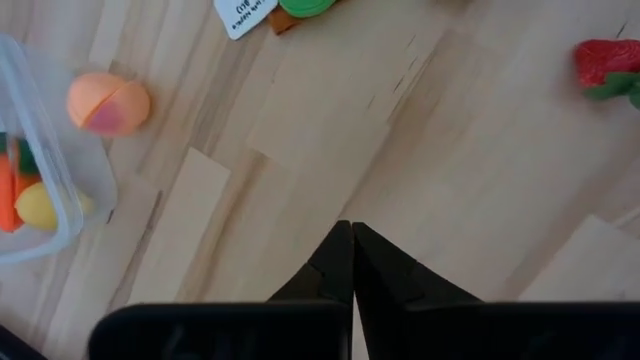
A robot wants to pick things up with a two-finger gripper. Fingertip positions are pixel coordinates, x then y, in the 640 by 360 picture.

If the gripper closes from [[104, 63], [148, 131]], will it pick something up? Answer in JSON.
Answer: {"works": true}

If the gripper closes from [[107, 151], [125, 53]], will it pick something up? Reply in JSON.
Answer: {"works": true}

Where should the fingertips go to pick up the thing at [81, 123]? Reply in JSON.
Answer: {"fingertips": [[117, 62], [121, 148]]}

